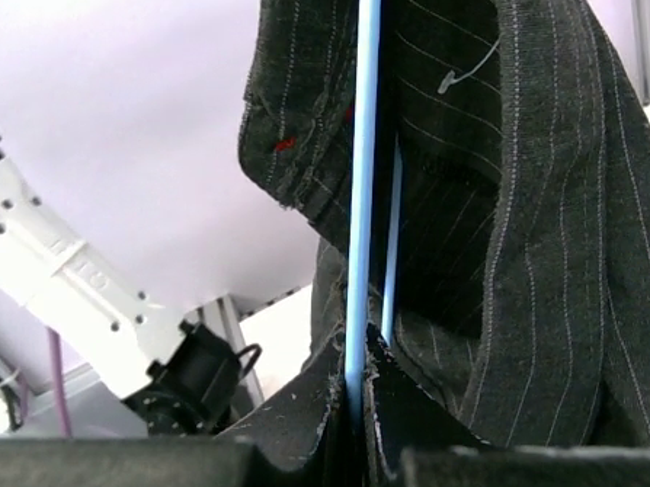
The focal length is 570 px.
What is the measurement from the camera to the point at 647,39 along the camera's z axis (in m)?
0.818

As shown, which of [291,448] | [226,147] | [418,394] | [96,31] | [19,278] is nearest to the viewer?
[291,448]

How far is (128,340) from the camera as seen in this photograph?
43.4 cm

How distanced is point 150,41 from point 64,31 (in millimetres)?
86

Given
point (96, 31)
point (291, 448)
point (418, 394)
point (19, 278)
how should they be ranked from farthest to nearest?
point (96, 31) → point (19, 278) → point (418, 394) → point (291, 448)

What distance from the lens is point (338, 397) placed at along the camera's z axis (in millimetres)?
96

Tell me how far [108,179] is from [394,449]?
704 mm

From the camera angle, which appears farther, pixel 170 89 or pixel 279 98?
pixel 170 89

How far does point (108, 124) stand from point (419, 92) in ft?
1.963

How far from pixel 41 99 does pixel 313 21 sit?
1.981 feet

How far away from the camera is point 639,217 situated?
0.556ft

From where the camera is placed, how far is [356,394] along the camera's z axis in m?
0.100

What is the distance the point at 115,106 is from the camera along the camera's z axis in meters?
0.680

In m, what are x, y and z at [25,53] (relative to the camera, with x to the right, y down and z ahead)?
(-0.317, -0.203, 0.632)

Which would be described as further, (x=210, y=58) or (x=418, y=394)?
(x=210, y=58)

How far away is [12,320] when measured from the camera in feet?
2.402

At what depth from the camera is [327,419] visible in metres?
0.085

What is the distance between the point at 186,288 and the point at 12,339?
220 millimetres

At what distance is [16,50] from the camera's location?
2.063 feet

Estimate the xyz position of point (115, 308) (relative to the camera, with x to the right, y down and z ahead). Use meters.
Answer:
(-0.155, 0.049, 0.435)

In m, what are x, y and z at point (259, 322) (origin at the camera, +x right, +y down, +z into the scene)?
(-0.081, 0.099, 0.725)

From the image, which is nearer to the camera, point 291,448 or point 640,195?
point 291,448

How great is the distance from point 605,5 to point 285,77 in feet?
2.681
